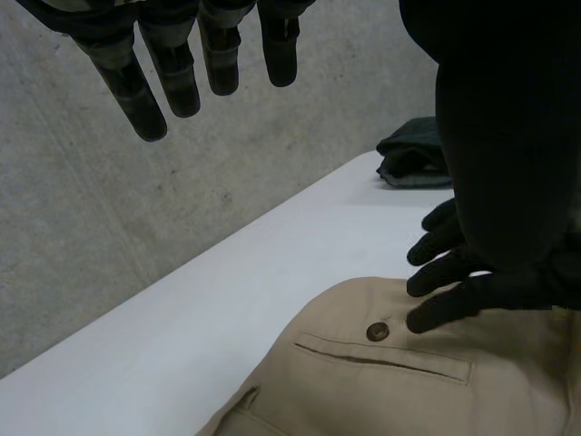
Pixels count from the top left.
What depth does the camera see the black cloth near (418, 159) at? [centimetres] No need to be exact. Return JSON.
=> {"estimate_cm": 60}
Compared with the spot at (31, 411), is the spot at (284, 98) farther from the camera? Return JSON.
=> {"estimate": true}
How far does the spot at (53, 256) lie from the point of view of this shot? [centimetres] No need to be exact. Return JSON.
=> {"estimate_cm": 56}
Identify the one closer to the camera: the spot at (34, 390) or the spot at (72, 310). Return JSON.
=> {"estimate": "spot at (34, 390)"}
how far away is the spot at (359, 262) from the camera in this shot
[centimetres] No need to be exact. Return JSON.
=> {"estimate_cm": 46}
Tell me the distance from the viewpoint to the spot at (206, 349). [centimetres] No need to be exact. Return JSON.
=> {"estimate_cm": 41}
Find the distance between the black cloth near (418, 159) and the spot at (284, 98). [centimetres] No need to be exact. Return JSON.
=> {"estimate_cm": 35}
